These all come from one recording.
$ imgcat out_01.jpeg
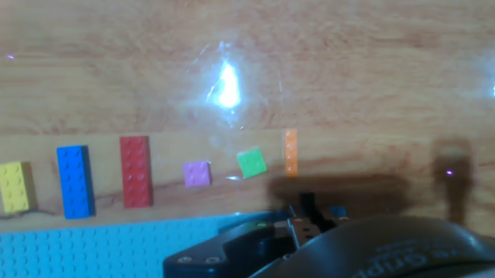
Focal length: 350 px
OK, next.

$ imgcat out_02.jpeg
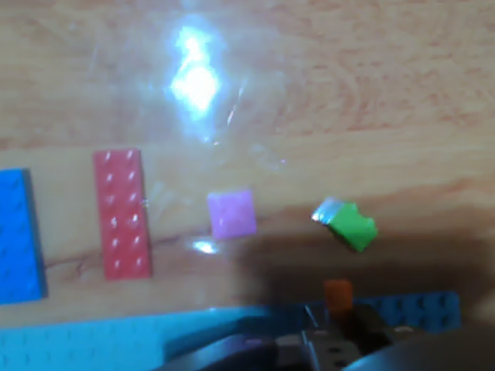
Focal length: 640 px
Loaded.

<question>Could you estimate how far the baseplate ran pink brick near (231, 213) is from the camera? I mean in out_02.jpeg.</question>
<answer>Looks like 23.3 cm.</answer>
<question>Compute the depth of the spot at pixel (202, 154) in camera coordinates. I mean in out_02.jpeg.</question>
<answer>It's about 24.0 cm away.</answer>
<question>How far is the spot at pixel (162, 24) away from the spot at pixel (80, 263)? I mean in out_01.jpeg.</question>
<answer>Somewhere around 17.1 cm.</answer>
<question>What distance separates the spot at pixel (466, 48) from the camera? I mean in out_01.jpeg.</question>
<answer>Estimated at 23.8 cm.</answer>
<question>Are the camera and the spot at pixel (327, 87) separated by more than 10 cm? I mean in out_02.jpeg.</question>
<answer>yes</answer>
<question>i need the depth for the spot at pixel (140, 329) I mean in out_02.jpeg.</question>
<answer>Estimated at 23.9 cm.</answer>
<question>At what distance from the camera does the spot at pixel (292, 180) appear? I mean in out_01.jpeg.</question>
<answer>It's about 24.0 cm away.</answer>
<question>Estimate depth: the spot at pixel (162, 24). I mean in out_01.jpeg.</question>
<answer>24.0 cm from the camera.</answer>
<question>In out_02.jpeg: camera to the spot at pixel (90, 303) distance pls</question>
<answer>That's 24.0 cm.</answer>
